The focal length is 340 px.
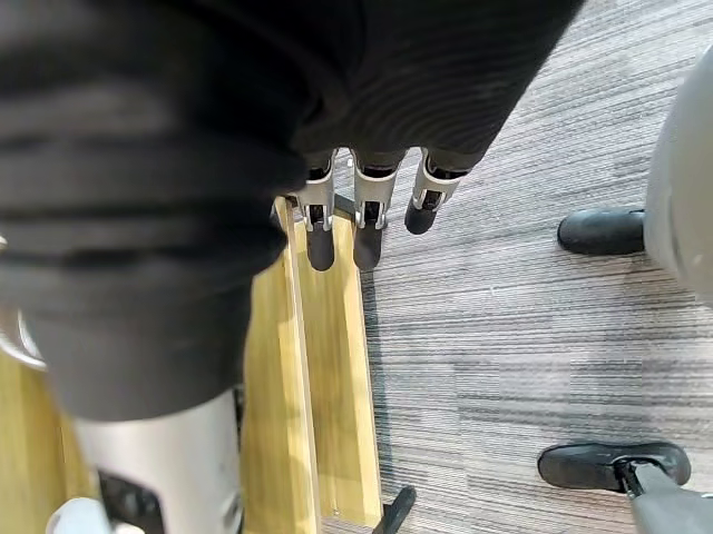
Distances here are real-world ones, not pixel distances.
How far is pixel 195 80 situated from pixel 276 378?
44.2cm

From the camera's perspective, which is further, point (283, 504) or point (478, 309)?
point (478, 309)

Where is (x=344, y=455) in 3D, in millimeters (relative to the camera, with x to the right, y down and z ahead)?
(-4, 310, 602)

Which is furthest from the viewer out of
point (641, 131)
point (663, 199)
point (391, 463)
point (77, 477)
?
point (391, 463)

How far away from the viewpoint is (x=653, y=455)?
449 mm

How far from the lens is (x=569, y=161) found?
513 mm

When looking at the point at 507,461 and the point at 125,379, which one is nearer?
the point at 125,379

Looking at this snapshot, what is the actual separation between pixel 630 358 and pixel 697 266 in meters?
0.33

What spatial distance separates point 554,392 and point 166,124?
0.63 m

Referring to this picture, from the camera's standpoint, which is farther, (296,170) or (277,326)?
(277,326)

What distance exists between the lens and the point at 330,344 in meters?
0.62

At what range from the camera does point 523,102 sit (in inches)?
21.40

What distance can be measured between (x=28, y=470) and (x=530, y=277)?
0.71 m

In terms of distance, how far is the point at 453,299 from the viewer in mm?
610

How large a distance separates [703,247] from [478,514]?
1.882ft

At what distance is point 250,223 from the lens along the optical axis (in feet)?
0.18

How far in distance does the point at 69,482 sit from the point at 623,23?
37.51 inches

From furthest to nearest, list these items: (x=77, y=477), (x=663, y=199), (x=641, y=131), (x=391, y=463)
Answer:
(x=391, y=463) > (x=641, y=131) > (x=77, y=477) > (x=663, y=199)

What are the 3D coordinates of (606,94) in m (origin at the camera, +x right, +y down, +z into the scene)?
(0.379, -0.275, 0.487)

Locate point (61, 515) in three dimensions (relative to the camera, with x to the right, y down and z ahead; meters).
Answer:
(-0.308, 0.253, 0.358)

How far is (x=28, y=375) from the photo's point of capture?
1.260ft

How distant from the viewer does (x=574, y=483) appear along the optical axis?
1.601 feet

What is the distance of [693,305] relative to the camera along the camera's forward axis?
44.4 cm
